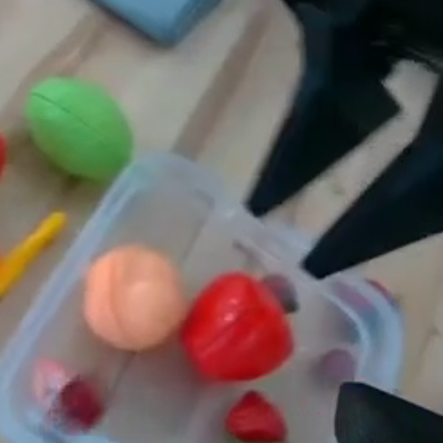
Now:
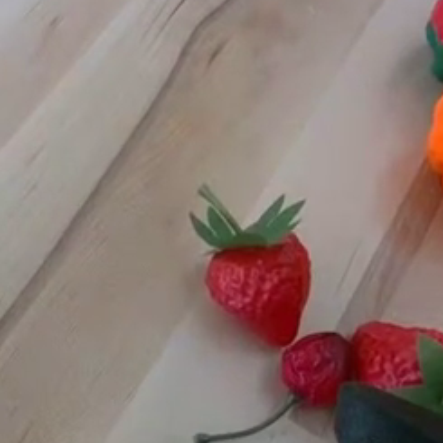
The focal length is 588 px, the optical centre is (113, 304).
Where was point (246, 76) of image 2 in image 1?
out of view
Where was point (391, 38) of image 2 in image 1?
out of view
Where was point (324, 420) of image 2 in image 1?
out of view
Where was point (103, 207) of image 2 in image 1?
out of view
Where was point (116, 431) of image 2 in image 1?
out of view
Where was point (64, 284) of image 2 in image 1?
out of view
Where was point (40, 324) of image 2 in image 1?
out of view
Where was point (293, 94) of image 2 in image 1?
out of view
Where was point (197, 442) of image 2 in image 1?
out of view
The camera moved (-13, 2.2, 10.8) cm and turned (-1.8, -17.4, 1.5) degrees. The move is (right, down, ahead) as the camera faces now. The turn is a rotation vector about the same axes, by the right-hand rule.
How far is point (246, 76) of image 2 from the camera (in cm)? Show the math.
In image 1: out of view, so can't triangulate
Depth: about 22.7 cm
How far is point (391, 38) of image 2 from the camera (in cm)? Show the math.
In image 1: out of view, so can't triangulate
Depth: about 23.6 cm
